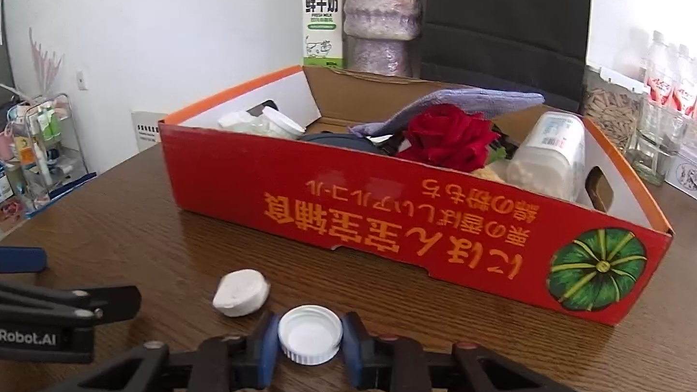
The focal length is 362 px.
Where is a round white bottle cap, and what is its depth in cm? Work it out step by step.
Location: (309, 334)
Edge pixels: (309, 304), (309, 365)
Apparent size = 365 - 304 = 61 px
Real size ~ 2.7 cm
Depth = focal length * real size / apparent size = 362 * 2.7 / 61 = 16.0 cm
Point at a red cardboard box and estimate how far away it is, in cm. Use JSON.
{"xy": [406, 219], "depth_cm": 18.6}
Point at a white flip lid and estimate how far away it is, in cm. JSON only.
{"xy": [241, 292], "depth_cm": 18.4}
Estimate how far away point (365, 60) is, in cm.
55.0
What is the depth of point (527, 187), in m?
0.199
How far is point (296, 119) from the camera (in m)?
0.378
